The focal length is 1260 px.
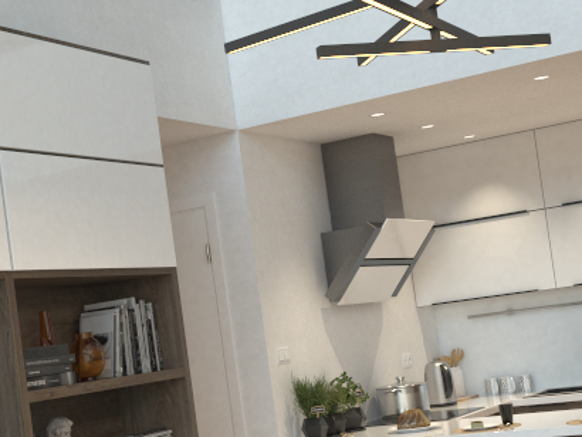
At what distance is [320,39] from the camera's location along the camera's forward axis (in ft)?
19.6

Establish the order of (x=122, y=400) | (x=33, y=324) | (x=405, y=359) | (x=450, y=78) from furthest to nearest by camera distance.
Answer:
1. (x=405, y=359)
2. (x=450, y=78)
3. (x=122, y=400)
4. (x=33, y=324)

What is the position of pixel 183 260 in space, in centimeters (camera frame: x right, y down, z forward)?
(-53, 21, 625)

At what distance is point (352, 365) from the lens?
6.92m

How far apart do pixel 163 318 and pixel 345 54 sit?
83.0 inches

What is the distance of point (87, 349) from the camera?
433 cm

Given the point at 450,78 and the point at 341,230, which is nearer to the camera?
the point at 450,78

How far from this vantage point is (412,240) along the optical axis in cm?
710

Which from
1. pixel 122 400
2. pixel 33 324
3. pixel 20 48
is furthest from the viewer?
pixel 122 400

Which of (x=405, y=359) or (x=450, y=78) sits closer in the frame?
(x=450, y=78)

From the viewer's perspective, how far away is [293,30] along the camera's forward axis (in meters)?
3.21

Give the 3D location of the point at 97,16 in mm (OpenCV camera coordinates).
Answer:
(-796, -829, 5183)

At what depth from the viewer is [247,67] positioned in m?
6.13

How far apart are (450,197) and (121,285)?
3440 millimetres

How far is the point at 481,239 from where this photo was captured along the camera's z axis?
776 cm

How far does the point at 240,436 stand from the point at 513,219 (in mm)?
2465

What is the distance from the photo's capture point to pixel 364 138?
22.6 feet

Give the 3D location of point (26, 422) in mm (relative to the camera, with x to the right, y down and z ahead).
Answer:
(-818, 629, 3812)

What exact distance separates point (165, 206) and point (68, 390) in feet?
3.18

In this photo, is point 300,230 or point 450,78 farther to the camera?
point 300,230

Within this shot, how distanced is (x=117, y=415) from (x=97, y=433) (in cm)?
16

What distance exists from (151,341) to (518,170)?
3.57 meters

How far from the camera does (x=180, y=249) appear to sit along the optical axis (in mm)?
6263
